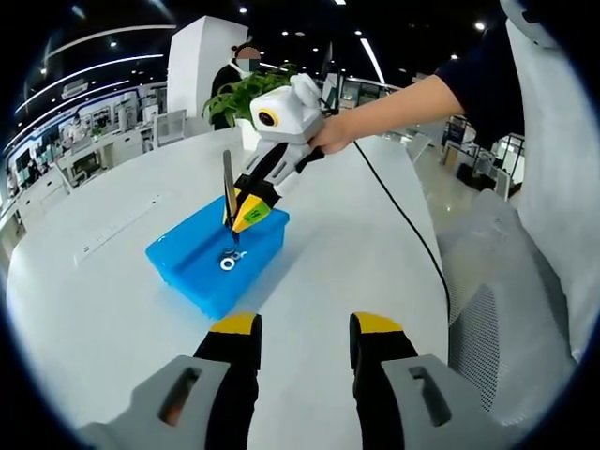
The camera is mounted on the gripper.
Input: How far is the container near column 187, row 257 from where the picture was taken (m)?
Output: 0.246
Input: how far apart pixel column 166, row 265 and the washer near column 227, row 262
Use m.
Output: 0.087
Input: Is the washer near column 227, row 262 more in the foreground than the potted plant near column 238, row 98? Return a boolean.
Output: true
